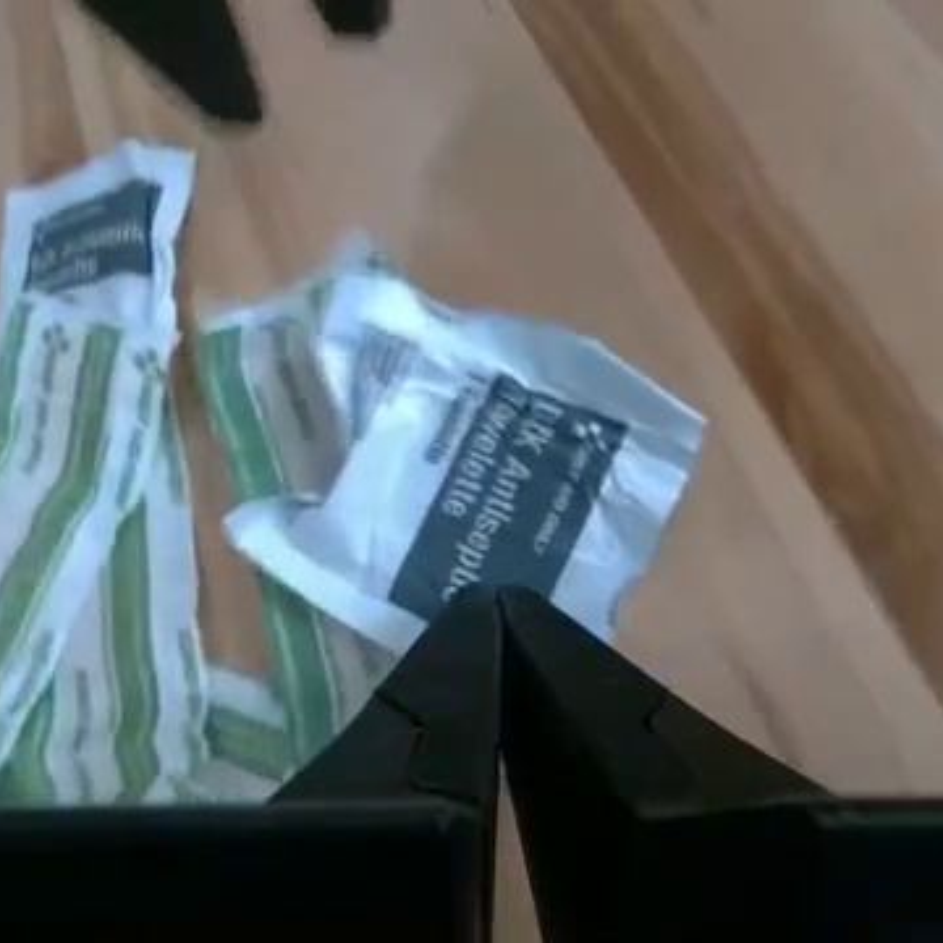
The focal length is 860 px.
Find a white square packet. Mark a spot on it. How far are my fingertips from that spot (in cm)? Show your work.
Where the fingertips would meet: at (502, 616), depth ~ 10.9 cm
White square packet: at (438, 567), depth ~ 11.6 cm
Ahead = object depth - fingertip depth = 11.6 - 10.9 = 0.7 cm
Right of the fingertips ~ -0.8 cm
Down from the fingertips ~ -0.6 cm
Distance = sqrt(ahead**2 + right**2 + down**2) = sqrt(0.7**2 + (-0.8)**2 + (-0.6)**2) = 1.2 cm
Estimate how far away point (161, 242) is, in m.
0.157
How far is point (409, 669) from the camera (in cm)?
8.0
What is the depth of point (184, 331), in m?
0.150
